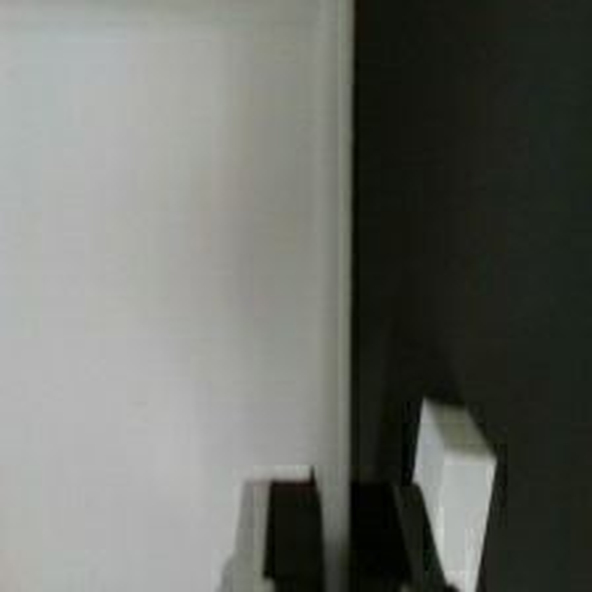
- So how far away from us is the spot at (223, 151) in this picture?
(a) 5 inches
(b) 9 inches
- a
- How far does the spot at (218, 421) lie from the point of view of this shot?
(a) 6 inches
(b) 13 inches
- a
- the depth at the spot at (17, 262)?
(a) 6 inches
(b) 11 inches
- a
